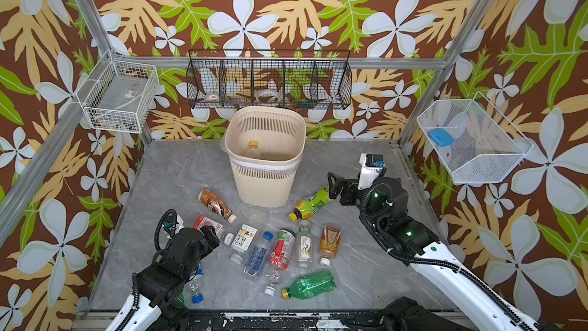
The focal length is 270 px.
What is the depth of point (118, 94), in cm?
86.9
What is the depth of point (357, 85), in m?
1.024
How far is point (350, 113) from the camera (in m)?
1.149
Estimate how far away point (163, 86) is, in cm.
104.1
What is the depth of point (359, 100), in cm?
109.1
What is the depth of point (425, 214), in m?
1.021
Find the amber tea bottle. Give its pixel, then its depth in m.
(330, 236), 0.876 m
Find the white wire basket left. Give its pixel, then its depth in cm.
(118, 96), 86.3 cm
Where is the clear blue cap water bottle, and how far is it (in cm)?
(255, 264), 82.1 cm
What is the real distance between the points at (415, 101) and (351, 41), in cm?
41.6
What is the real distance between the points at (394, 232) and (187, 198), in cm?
74.7
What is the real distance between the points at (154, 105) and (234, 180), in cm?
50.3
